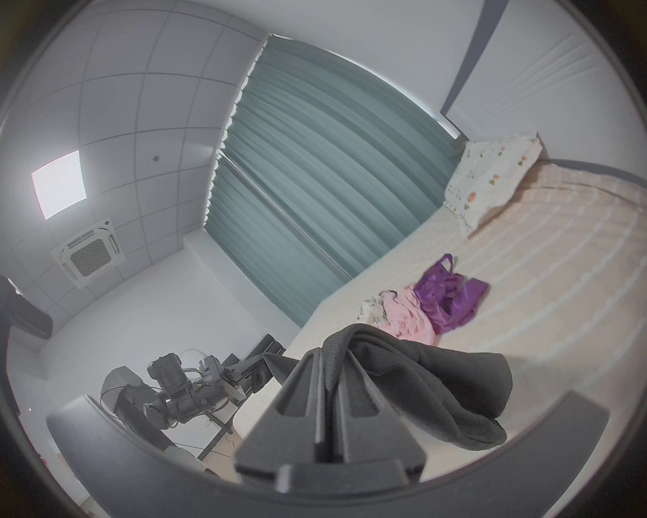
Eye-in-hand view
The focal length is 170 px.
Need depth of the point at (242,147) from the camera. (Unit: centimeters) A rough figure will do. I'd estimate 188 centimeters.
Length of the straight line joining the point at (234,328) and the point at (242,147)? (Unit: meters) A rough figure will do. That's roughly 2.79 meters.
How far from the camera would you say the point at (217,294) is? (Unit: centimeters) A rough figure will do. The camera is 288 centimeters from the point at (217,294).
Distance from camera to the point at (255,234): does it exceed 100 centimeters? Yep
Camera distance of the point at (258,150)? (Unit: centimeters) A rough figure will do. Looks like 181 centimeters.
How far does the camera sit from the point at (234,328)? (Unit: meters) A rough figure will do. Looks like 2.70 meters.
